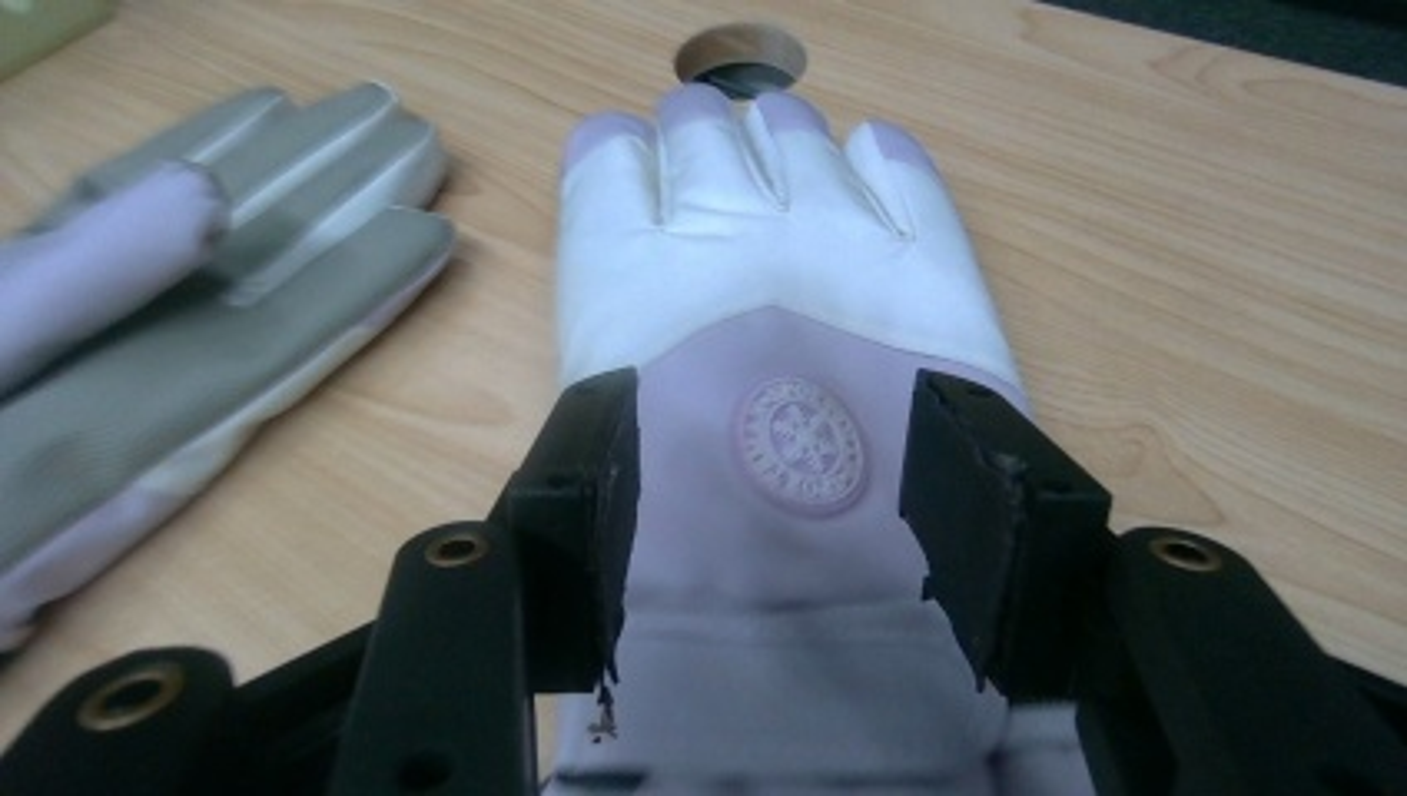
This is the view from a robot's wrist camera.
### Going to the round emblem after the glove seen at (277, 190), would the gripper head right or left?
Right

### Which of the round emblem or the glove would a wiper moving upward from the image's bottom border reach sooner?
The round emblem

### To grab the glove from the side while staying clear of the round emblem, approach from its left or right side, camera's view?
Left

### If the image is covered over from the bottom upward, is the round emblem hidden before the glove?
Yes

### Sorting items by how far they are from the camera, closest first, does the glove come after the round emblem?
Yes

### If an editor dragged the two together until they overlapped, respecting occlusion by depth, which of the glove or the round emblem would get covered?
The glove

